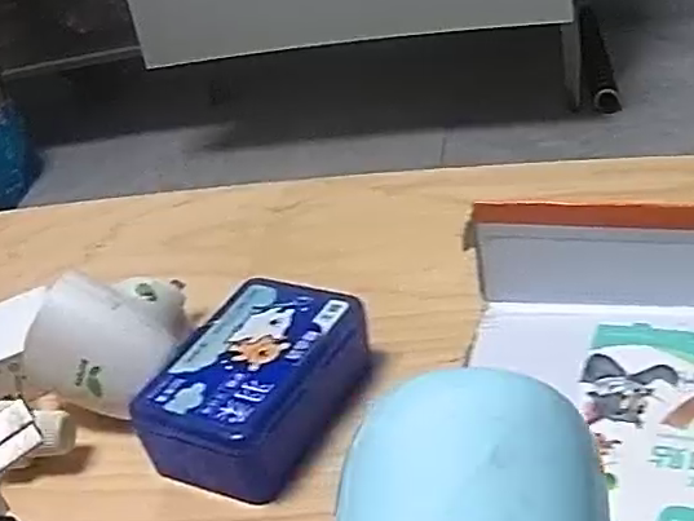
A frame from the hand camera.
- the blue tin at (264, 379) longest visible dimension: 0.095 metres
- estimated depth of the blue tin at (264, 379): 0.337 metres
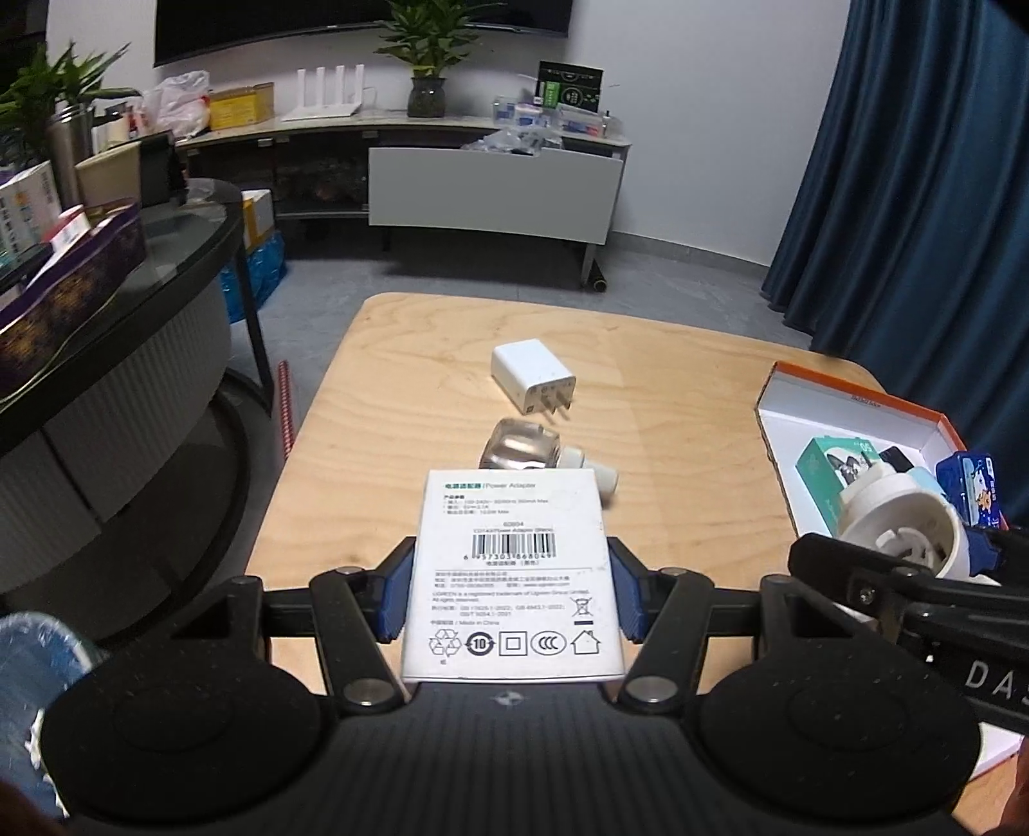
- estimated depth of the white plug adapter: 0.311 metres
